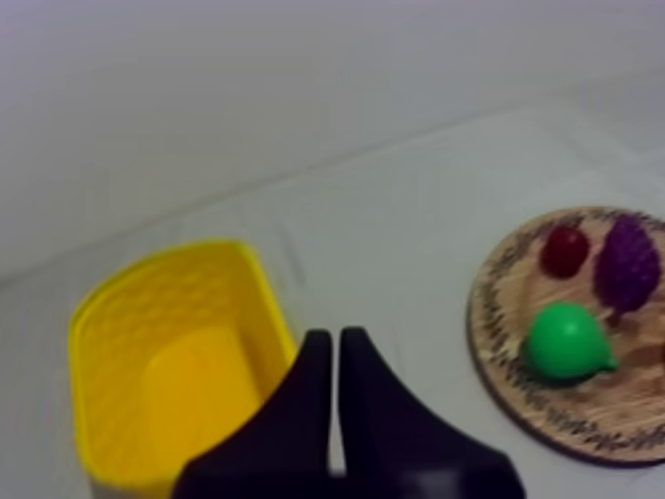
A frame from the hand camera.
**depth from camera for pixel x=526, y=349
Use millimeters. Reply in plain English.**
The distance between the lens and pixel x=526, y=349 is 476 millimetres.

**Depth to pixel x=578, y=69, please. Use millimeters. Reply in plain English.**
The z-distance from the camera to pixel x=578, y=69 is 792 millimetres.

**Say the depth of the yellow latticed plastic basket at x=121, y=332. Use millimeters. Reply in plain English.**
From the lens, the yellow latticed plastic basket at x=121, y=332 is about 490 millimetres away.

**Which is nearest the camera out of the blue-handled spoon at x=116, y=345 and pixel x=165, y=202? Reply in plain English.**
The camera can't see the blue-handled spoon from here.

